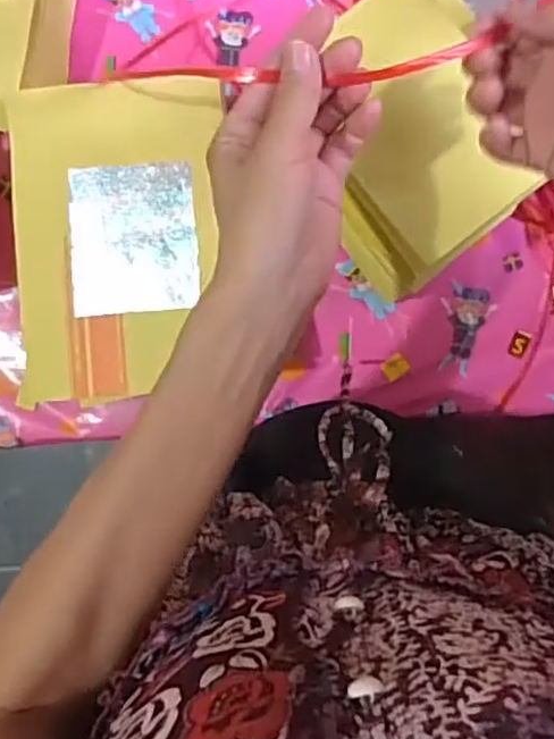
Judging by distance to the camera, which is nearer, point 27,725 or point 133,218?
point 27,725

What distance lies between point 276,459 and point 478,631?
0.988 feet

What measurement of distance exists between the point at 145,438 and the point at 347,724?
144 millimetres

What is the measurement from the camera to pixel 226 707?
0.813 feet

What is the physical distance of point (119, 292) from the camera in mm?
542

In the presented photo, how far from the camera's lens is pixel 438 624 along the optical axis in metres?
0.300

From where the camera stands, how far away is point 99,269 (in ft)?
1.776

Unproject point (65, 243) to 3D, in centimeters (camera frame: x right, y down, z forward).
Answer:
(-15.5, -9.4, 54.0)

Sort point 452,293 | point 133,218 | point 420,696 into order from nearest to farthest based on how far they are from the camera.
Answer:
point 420,696
point 133,218
point 452,293

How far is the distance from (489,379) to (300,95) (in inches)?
14.54

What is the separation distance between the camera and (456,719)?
24.5 cm

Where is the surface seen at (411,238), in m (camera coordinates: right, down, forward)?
(0.085, -0.084, 0.461)

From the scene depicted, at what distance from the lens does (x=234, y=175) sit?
0.337m

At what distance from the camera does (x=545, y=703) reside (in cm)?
24.4

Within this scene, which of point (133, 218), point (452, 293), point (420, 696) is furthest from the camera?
point (452, 293)

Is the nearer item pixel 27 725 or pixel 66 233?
pixel 27 725

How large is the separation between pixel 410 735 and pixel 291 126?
24.3cm

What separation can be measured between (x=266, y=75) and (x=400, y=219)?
0.483ft

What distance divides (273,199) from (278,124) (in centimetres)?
3.7

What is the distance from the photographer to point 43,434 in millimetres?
655

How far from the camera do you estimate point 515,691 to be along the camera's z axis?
0.249m

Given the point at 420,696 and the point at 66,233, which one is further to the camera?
the point at 66,233

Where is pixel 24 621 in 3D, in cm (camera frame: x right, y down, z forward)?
(-11.1, 10.9, 34.1)
